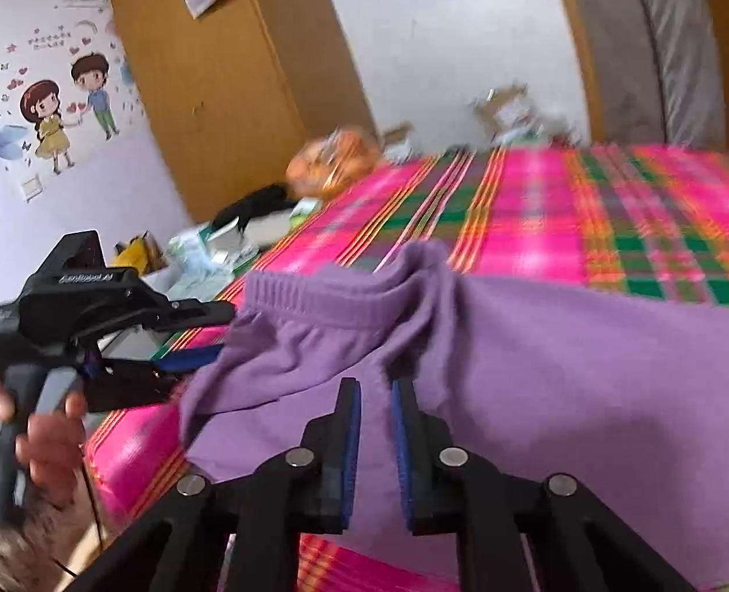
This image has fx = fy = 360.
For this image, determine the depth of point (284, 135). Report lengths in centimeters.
110.5 centimeters
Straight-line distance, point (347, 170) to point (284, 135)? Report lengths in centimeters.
38.5 centimeters
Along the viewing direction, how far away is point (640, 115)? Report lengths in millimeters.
1114 millimeters
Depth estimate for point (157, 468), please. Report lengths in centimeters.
21.7 centimeters
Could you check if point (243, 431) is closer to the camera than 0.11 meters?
nope
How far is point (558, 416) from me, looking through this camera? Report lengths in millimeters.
147 millimeters
